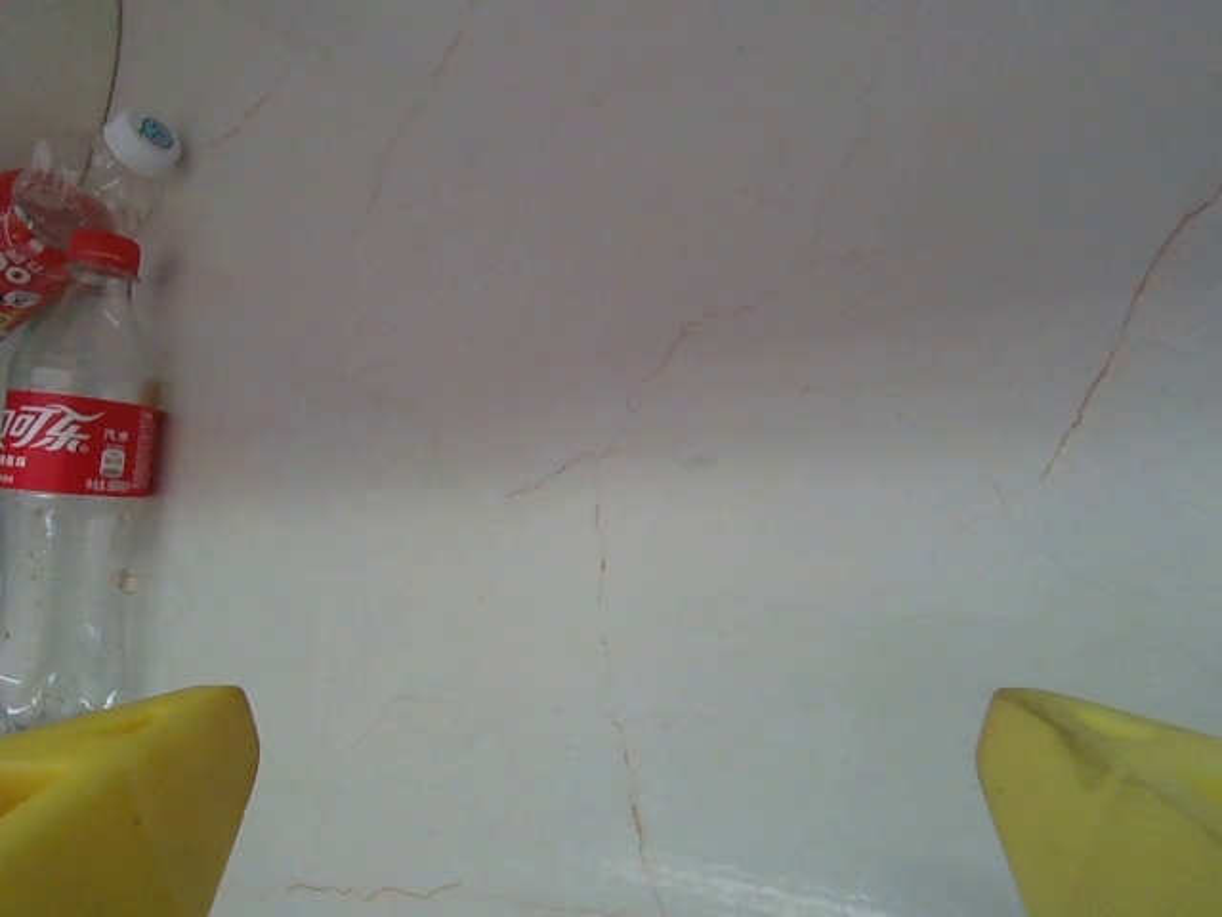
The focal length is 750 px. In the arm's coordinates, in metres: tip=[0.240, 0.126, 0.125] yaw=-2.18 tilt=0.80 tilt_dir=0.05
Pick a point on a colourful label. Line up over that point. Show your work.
Colourful label: at (65, 444)
Going straight down, the gripper lands at: (856, 643)
Offset right in the picture ≈ -0.340 m
Offset up in the picture ≈ 0.071 m
Picture right, in the arm's axes = (cos(yaw), sin(yaw)) = (cos(-2.18), sin(-2.18)) = (-0.572, -0.820)
Picture up, in the arm's axes = (-sin(yaw), cos(yaw)) = (0.820, -0.572)
Move = offset right × picture right + offset up × picture up = -0.340 × (-0.572, -0.820) + 0.071 × (0.820, -0.572) = (0.253, 0.238) m
New position = tip + move = (0.240, 0.126) + (0.253, 0.238) = (0.493, 0.364) m
Distance to move = √(0.253² + 0.238²) = 0.347 m
Lined up before the move (within 0.02 m)? 0.347 ≥ 0.02, so no
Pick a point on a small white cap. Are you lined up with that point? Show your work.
Small white cap: at (138, 138)
Going straight down, the gripper lands at: (856, 643)
Offset right in the picture ≈ -0.336 m
Offset up in the picture ≈ 0.229 m
Picture right, in the arm's axes = (cos(yaw), sin(yaw)) = (cos(-2.18), sin(-2.18)) = (-0.572, -0.820)
Picture up, in the arm's axes = (-sin(yaw), cos(yaw)) = (0.820, -0.572)
Move = offset right × picture right + offset up × picture up = -0.336 × (-0.572, -0.820) + 0.229 × (0.820, -0.572) = (0.380, 0.145) m
New position = tip + move = (0.240, 0.126) + (0.380, 0.145) = (0.620, 0.271) m
Distance to move = √(0.380² + 0.145²) = 0.407 m
Lined up (within 0.02 m)? 0.407 ≥ 0.02, so no
